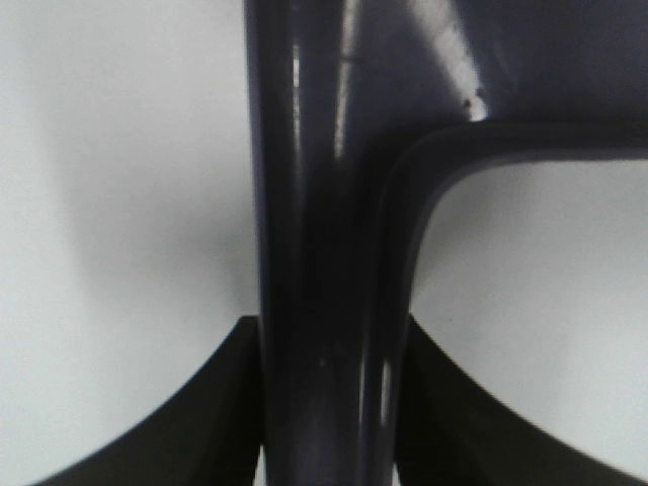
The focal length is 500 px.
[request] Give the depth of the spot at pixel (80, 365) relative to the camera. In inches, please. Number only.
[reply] 6.4
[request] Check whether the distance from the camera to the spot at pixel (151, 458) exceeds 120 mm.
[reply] no
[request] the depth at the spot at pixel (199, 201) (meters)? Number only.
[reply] 0.142
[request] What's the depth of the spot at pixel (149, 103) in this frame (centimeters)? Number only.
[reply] 13.2
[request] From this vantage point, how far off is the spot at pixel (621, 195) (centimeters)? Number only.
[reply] 13.6
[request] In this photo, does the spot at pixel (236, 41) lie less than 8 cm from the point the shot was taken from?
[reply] no
